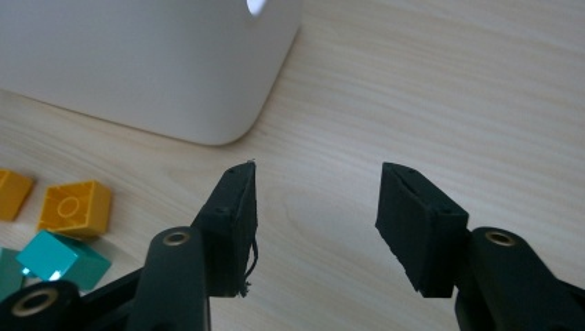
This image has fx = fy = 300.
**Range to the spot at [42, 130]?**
about 23.9 centimetres

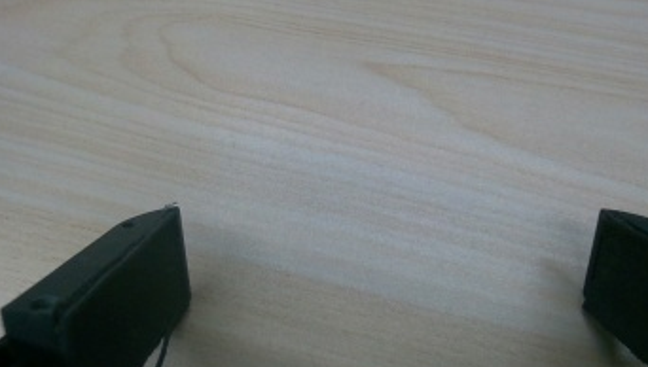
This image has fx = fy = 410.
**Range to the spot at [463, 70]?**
about 12.7 centimetres

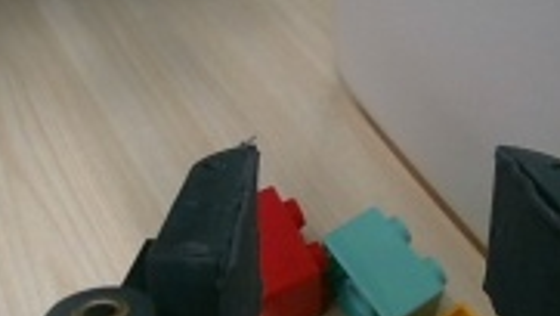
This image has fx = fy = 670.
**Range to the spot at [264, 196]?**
about 19.5 centimetres

